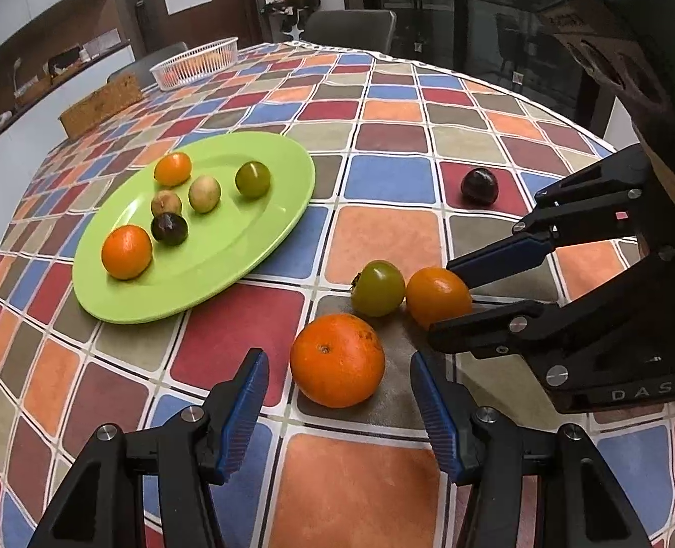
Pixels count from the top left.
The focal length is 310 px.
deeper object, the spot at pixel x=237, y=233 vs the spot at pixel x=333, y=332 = The spot at pixel x=237, y=233
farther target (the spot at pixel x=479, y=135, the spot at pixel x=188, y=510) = The spot at pixel x=479, y=135
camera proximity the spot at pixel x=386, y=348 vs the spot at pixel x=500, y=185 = The spot at pixel x=386, y=348
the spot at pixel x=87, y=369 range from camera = 15cm
